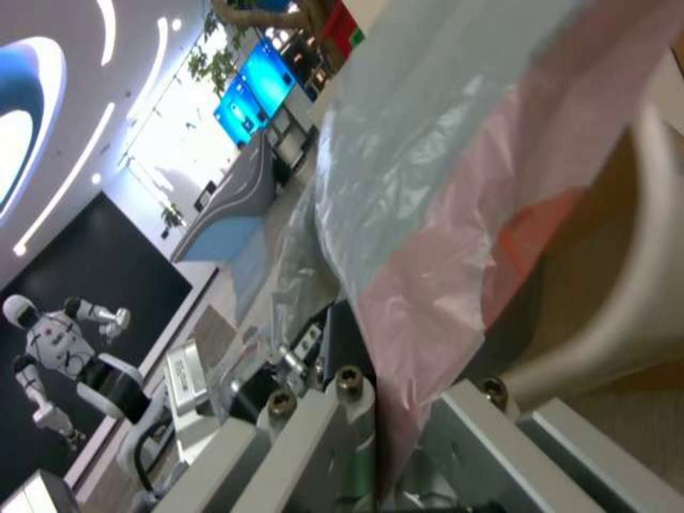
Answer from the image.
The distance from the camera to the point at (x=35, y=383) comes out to 1.9 m.
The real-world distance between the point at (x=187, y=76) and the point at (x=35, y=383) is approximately 4.3 m.
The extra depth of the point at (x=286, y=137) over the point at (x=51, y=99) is 1.9 m.
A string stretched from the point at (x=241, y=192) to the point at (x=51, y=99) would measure 2.3 m.
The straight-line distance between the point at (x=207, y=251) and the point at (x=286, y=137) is 1.9 m.
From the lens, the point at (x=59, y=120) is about 4.0 m away.
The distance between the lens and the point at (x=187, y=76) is 5.3 m.
